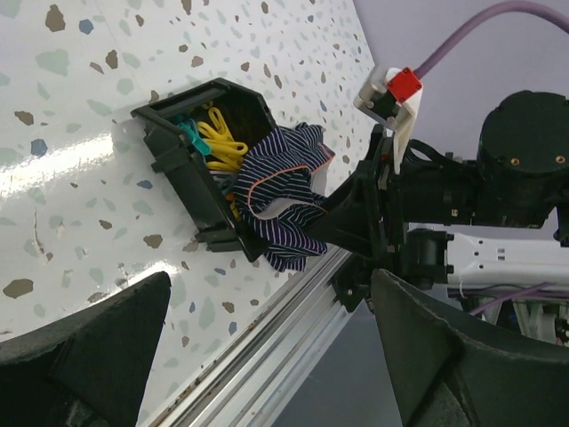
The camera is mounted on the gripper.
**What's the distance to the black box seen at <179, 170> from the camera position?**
approximately 14 in

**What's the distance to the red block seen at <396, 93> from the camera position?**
approximately 10 in

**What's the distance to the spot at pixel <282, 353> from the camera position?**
approximately 18 in

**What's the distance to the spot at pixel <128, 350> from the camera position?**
approximately 4 in

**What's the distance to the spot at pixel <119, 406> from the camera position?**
approximately 4 in

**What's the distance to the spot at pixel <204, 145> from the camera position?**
approximately 15 in

